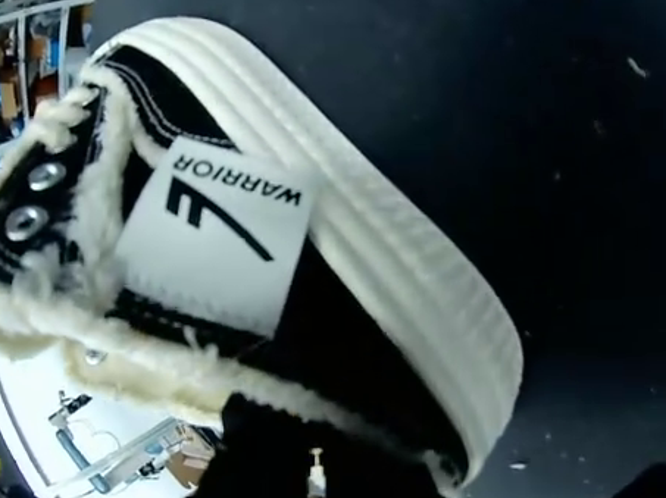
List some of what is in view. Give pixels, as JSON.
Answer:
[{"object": "ribbed white rubber band", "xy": [410, 288]}]

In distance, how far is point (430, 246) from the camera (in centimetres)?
7.2

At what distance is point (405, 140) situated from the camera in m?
0.076

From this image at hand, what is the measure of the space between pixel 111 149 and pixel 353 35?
0.072 metres

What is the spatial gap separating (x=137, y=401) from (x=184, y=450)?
1527 mm

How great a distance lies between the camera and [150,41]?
8.4 cm

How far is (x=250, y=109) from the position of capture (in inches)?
2.92

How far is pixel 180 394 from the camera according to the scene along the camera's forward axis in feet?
0.273

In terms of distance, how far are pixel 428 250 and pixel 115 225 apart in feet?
0.227

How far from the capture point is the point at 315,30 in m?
0.077

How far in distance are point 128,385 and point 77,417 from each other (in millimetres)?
1893

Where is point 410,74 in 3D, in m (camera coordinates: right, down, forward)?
(0.020, -0.043, 0.067)

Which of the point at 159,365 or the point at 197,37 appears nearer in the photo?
the point at 159,365

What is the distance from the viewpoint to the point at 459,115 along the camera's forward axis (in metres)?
0.064

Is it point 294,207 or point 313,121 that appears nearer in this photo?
point 294,207

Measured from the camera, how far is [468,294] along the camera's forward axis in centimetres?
7.0

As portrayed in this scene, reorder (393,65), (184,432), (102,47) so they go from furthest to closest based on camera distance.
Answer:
(184,432)
(102,47)
(393,65)

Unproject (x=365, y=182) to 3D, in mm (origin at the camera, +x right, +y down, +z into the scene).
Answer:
(8, -17, 77)
